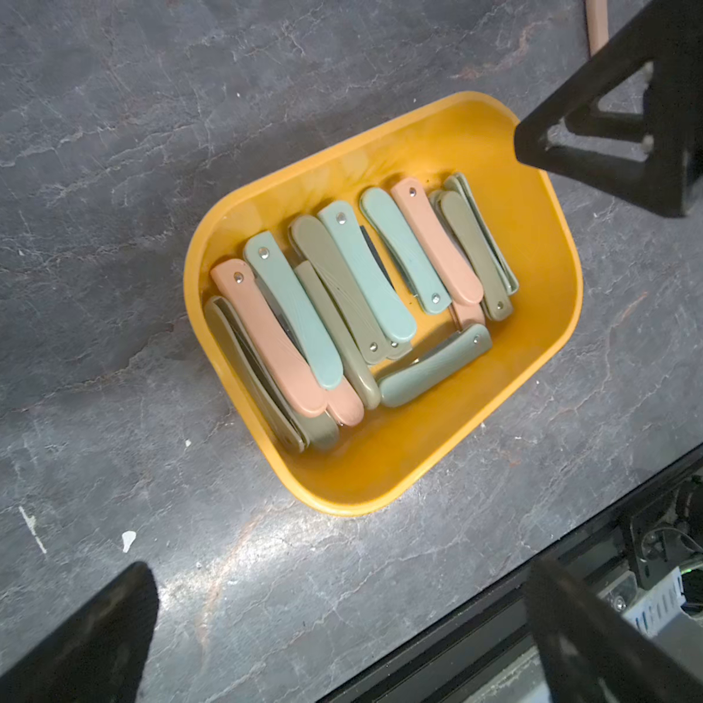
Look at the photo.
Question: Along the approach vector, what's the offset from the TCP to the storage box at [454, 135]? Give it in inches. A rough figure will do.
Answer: 10 in

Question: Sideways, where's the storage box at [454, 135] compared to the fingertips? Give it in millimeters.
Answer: 81 mm right

